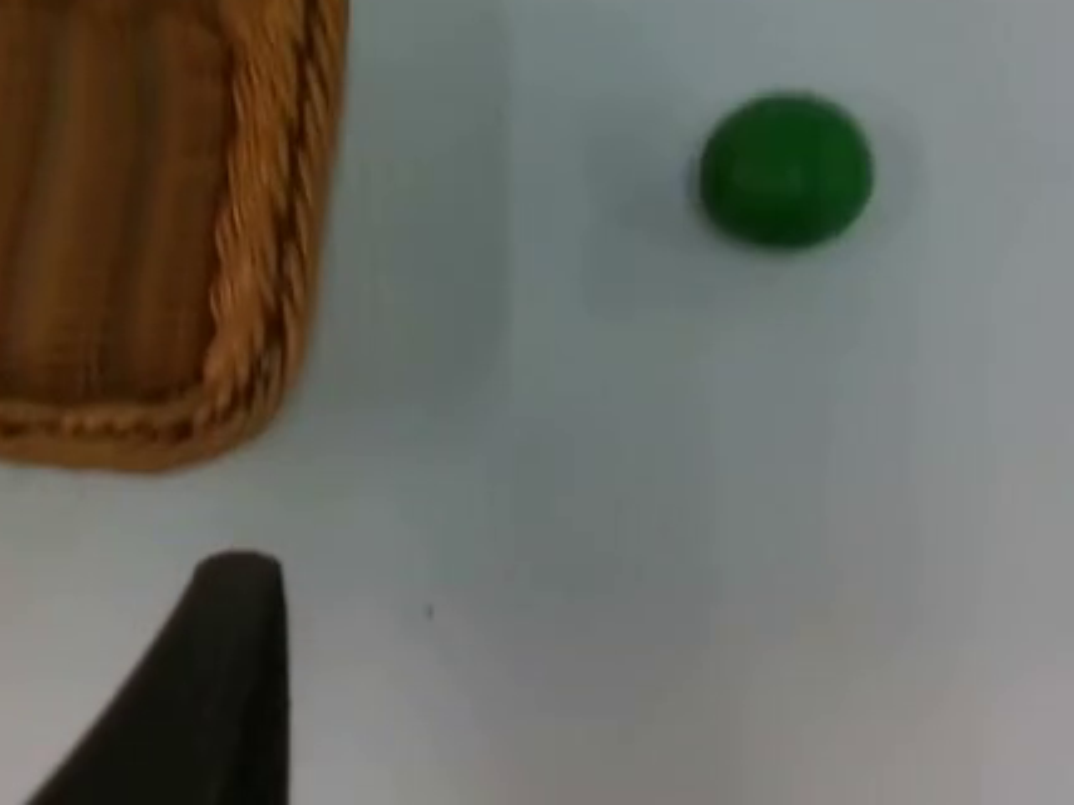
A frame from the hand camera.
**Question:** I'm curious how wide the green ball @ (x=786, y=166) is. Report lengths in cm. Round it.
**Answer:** 4

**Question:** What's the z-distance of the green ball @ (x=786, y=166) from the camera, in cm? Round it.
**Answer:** 39

